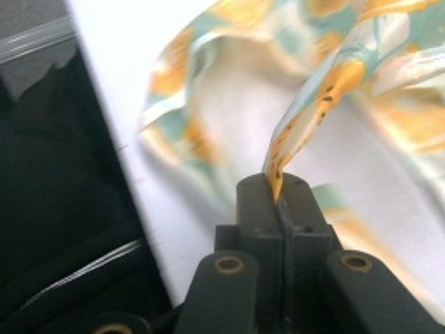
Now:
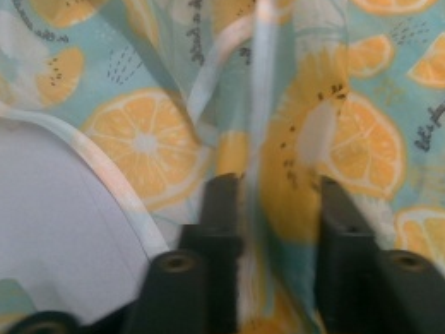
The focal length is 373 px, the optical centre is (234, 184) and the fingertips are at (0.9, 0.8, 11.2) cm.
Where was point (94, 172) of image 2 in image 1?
[367, 122]
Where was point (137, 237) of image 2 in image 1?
[408, 172]
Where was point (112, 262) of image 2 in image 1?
[391, 189]
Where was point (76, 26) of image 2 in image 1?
[333, 17]
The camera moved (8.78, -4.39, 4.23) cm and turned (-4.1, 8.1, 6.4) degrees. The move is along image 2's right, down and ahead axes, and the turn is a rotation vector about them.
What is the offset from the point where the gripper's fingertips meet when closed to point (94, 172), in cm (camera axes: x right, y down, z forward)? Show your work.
Match in image 1: (367, 122)
Lens distortion: small
With the camera's turn undone = (367, 122) rotated by (4.1, -8.1, -6.4) degrees = (303, 86)
Parallax in x = 303 - 94 = 209 px
Pixels from centre = 303 - 234 = 69 px
Depth = (focal length * move right - pixels from centre * move ahead) / parallax = (373 * 8.78 - 69 * 4.23) / 209 = (3274.94 - 291.87) / 209 = 2983.07 / 209 = 14.3 cm
Right of the camera = (x - centre x) * depth / focal length = (94 - 234) * 14.3 / 373 = -5.4 cm
Down from the camera = (y - centre y) * depth / focal length = (172 - 184) * 14.3 / 373 = -0.5 cm
Offset = (right, down, depth) - fingertips = (-5.4, -0.5, 14.3) - (0.9, 0.8, 11.2) = (-6.3, -1.3, 3.1) cm
Between the fingers? no
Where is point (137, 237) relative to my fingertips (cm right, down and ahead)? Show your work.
Match in image 1: (408, 172)
Lens distortion: small
With the camera's turn undone = (408, 172) rotated by (4.1, -8.1, -6.4) degrees = (345, 131)
Parallax in x = 345 - 137 = 208 px
Pixels from centre = 345 - 234 = 111 px
Depth = (focal length * move right - pixels from centre * move ahead) / parallax = (373 * 8.78 - 111 * 4.23) / 208 = (3274.94 - 469.53) / 208 = 2805.41 / 208 = 13.5 cm
Right of the camera = (x - centre x) * depth / focal length = (137 - 234) * 13.5 / 373 = -3.5 cm
Down from the camera = (y - centre y) * depth / focal length = (237 - 184) * 13.5 / 373 = 1.9 cm
Offset = (right, down, depth) - fingertips = (-3.5, 1.9, 13.5) - (0.9, 0.8, 11.2) = (-4.4, 1.1, 2.3) cm
Between the fingers? no
